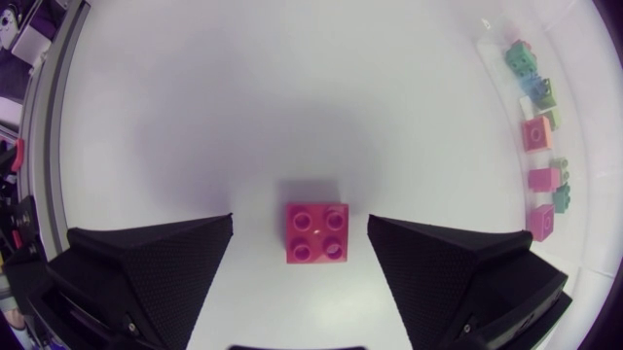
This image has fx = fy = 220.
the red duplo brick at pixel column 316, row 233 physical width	3 cm
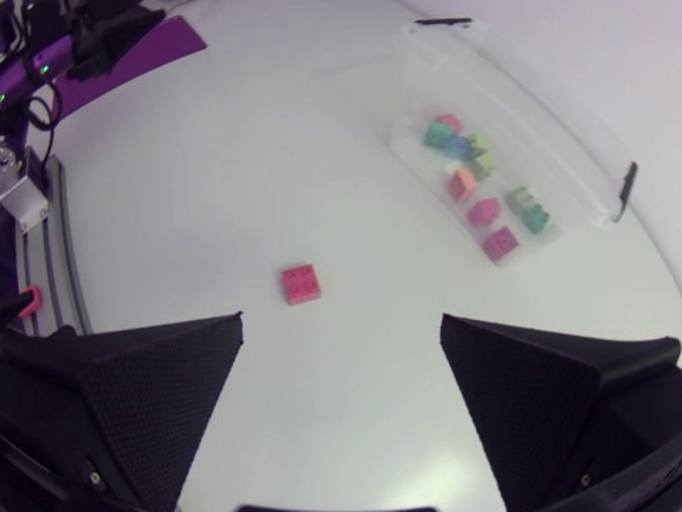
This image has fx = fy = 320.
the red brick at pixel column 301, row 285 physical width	4 cm
